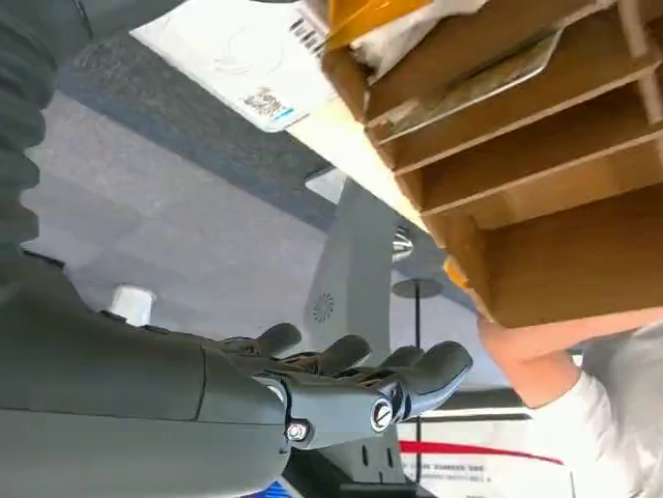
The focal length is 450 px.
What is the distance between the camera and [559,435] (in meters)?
0.642

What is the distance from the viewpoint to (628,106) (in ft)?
0.569

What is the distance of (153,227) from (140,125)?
75.9 cm

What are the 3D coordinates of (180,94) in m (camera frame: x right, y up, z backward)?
(-0.455, 0.465, -1.358)

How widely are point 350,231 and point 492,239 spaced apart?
1.144 meters

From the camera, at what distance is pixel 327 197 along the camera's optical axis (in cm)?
173.2

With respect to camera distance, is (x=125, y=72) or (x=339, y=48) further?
(x=125, y=72)

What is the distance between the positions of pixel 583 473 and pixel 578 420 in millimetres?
95

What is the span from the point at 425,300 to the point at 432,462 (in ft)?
10.460

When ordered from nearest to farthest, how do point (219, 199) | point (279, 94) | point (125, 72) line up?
1. point (279, 94)
2. point (125, 72)
3. point (219, 199)

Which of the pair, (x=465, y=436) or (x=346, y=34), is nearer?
(x=346, y=34)

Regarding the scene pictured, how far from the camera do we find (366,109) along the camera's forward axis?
201 millimetres

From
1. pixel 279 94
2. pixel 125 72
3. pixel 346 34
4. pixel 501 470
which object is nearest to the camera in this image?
pixel 346 34

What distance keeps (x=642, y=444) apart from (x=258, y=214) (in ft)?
5.242

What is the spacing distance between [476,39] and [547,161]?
0.058 m

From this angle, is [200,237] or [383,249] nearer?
[383,249]

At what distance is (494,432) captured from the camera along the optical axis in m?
4.861

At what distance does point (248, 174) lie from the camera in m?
1.702

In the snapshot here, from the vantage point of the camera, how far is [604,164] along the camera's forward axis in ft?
0.731

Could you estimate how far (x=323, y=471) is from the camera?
1.086 m

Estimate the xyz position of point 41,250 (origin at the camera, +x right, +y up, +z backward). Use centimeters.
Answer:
(-162.4, -0.9, -251.4)

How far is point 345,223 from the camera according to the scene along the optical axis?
1.449m

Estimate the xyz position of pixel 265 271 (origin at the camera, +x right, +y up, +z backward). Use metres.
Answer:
(-0.368, -0.125, -2.522)
